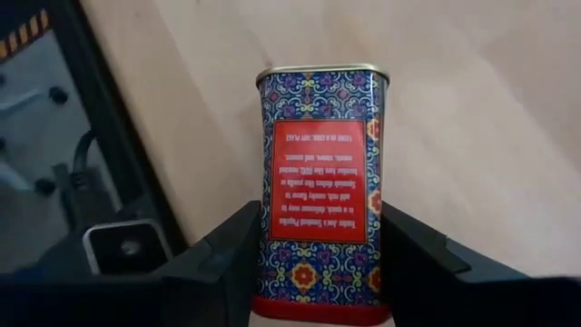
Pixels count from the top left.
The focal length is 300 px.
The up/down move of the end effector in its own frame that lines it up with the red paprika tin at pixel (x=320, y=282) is 0.008 metres down.
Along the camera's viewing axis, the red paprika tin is 0.087 metres out.
